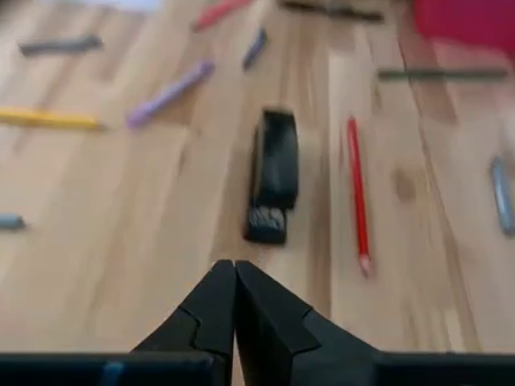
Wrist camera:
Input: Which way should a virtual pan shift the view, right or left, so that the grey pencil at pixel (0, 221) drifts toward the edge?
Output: right
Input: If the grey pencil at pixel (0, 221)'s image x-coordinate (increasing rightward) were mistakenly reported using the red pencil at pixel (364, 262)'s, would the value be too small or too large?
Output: too large
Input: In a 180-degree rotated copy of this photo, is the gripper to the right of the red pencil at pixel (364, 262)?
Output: yes
